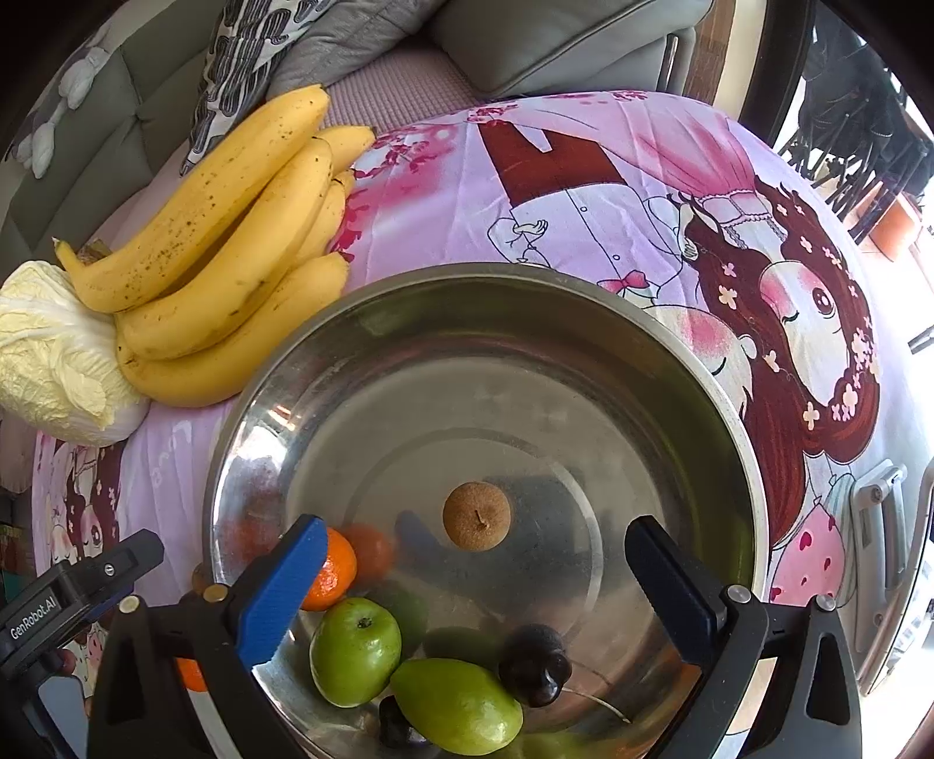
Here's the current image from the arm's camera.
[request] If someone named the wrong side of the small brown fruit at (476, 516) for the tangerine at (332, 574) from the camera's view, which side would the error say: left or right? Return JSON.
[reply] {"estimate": "right"}
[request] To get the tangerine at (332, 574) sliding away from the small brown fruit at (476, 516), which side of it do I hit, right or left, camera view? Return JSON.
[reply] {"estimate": "right"}
